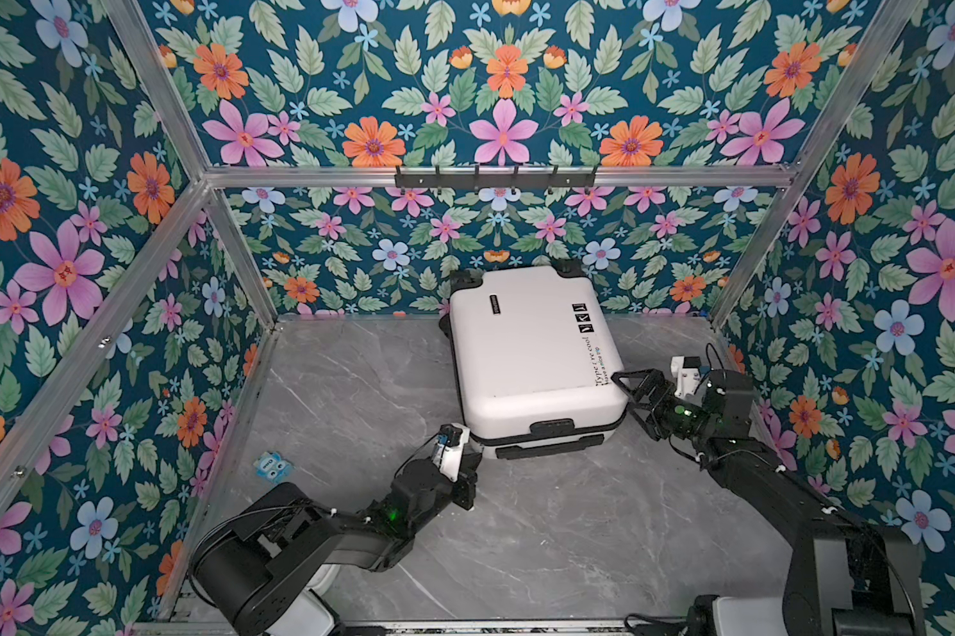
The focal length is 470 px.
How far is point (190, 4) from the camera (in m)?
0.733
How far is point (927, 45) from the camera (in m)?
0.699
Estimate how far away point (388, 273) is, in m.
1.153
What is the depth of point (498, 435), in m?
0.860
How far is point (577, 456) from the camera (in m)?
0.971
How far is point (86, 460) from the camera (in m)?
0.697
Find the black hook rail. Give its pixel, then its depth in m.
(436, 178), 0.937 m
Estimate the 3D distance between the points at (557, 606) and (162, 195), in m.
1.010
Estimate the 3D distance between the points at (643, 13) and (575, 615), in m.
0.985
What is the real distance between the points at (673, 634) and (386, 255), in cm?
93.9
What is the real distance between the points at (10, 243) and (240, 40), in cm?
46.8
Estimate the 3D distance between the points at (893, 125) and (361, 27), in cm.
86.9
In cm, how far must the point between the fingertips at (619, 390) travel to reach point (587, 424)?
8.7
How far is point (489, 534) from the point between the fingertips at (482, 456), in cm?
14.7
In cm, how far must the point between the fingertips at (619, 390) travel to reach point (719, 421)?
20.8
